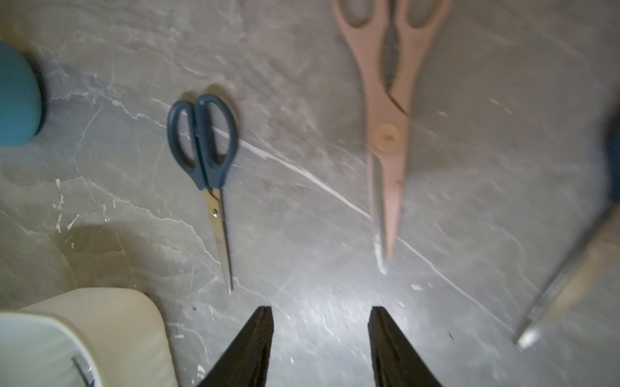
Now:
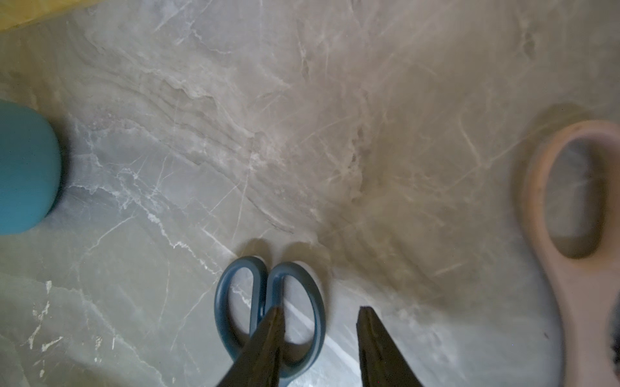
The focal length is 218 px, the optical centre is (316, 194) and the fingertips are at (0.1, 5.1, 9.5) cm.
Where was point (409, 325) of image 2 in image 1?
[287, 114]
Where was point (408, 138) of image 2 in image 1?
out of view
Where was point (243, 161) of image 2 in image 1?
[166, 36]
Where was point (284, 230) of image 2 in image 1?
[202, 78]
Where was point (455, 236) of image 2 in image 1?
[303, 43]
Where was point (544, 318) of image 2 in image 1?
[355, 79]
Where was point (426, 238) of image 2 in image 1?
[287, 50]
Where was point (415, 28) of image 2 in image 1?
out of view
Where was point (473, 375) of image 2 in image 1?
[325, 131]
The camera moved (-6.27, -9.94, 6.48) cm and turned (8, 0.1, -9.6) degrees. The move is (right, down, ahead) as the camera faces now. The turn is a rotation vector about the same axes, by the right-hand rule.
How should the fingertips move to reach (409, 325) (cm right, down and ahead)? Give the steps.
In image 1: (287, 114)
Lens distortion: small, but non-square pixels can throw off triangulation
Depth by eye: about 11.1 cm
Right of the camera: about 4.7 cm
Down from the camera: about 6.2 cm
Offset = (right, down, depth) - fingertips = (4.7, 6.2, 11.1) - (0.1, 5.1, 9.5) = (4.6, 1.1, 1.6) cm
Between the fingers? maybe
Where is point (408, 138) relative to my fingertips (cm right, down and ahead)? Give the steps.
In image 1: out of view, so can't triangulate
Depth by eye: about 11.5 cm
Right of the camera: about 4.8 cm
Down from the camera: about -2.8 cm
Offset = (right, down, depth) - fingertips = (4.8, -2.8, 11.5) - (0.1, 5.1, 9.5) = (4.7, -7.9, 2.0) cm
Between the fingers? no
